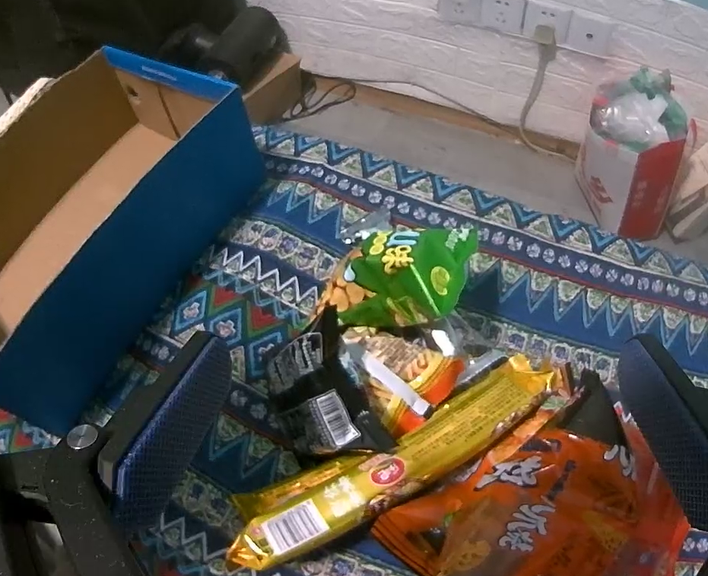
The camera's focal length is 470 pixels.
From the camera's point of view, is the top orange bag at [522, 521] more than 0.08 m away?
yes
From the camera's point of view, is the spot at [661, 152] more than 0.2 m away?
yes
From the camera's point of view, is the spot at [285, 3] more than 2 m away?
no
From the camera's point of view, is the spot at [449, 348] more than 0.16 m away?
yes
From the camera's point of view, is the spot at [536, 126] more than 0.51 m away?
yes
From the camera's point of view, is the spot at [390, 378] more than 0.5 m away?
no
